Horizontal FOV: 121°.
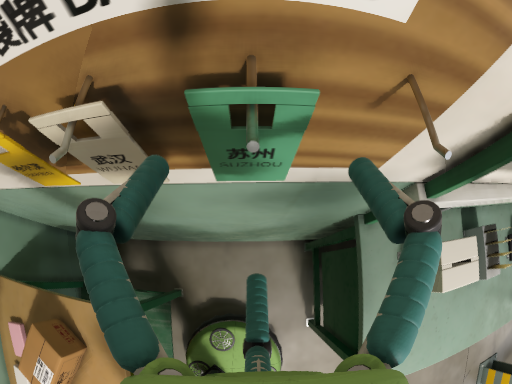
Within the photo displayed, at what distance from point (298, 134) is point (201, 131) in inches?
2.50

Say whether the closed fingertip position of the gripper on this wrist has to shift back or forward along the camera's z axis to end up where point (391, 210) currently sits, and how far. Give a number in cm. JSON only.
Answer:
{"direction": "back", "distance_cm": 5.3}

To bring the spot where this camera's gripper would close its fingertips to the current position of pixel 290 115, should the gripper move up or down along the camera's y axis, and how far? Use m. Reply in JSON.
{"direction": "up", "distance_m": 0.056}

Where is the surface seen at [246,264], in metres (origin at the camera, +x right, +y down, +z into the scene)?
(-0.060, 0.457, 1.479)

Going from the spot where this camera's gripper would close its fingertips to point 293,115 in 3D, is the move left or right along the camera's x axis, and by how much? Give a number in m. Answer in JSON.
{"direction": "right", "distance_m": 0.020}

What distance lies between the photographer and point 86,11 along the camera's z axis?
0.275ft

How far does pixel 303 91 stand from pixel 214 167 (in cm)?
11.5

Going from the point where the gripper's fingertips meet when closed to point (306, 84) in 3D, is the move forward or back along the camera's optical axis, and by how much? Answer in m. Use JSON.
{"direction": "forward", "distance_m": 0.035}

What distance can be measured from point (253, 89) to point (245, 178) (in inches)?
5.09

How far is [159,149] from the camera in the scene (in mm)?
257

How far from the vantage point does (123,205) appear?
0.075 metres

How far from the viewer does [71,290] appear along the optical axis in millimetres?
1148

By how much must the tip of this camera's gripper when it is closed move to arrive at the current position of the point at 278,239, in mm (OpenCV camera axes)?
(135, 277, 1316)

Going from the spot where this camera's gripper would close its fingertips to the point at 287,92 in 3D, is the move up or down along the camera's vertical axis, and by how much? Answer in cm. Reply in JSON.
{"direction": "up", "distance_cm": 6.2}

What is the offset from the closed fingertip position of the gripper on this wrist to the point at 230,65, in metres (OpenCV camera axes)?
(-0.018, -0.095, 0.015)

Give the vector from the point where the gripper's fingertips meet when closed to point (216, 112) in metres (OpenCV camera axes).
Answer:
(-0.024, -0.056, 0.001)

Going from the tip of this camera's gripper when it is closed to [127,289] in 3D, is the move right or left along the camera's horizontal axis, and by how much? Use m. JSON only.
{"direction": "left", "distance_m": 0.036}

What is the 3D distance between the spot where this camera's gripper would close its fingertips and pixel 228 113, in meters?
0.058

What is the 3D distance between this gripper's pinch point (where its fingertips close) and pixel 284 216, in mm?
606

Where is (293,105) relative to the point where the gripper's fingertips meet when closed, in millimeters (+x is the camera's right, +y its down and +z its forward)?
(19, -58, -4)
